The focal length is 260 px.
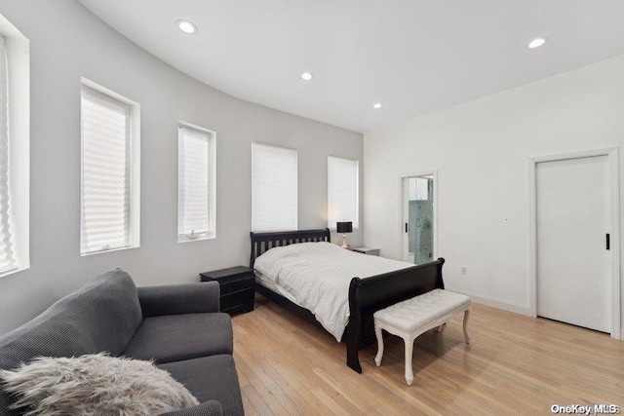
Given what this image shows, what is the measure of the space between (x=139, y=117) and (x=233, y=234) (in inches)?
70.0

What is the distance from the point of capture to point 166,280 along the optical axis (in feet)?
9.64

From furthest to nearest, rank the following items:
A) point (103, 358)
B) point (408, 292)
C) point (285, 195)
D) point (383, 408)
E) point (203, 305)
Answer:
point (285, 195), point (408, 292), point (203, 305), point (383, 408), point (103, 358)

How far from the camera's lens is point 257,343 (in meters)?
2.67

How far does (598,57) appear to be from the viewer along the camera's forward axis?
276 centimetres

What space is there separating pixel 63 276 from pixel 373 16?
3.17 meters

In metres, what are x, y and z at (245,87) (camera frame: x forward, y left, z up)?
(3.39, 0.87, 1.58)

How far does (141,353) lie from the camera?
157cm

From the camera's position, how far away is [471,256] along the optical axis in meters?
3.82

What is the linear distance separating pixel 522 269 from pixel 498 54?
2.59 metres

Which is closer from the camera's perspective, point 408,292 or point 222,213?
point 408,292

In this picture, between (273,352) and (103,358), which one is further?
(273,352)

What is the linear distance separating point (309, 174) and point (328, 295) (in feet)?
8.34

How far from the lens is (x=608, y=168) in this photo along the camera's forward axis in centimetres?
280

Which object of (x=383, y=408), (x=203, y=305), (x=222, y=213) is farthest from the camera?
(x=222, y=213)

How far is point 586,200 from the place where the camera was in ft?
9.68

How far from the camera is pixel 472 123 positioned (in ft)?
12.5

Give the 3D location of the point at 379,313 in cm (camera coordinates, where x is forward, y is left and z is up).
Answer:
(224, -58, -91)

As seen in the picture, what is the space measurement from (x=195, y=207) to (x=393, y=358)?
2.82m

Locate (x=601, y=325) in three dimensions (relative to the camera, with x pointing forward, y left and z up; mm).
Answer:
(2855, -3174, -1295)

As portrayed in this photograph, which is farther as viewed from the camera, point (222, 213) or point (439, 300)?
point (222, 213)

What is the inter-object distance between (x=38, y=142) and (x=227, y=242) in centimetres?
218

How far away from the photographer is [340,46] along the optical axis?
8.36 ft
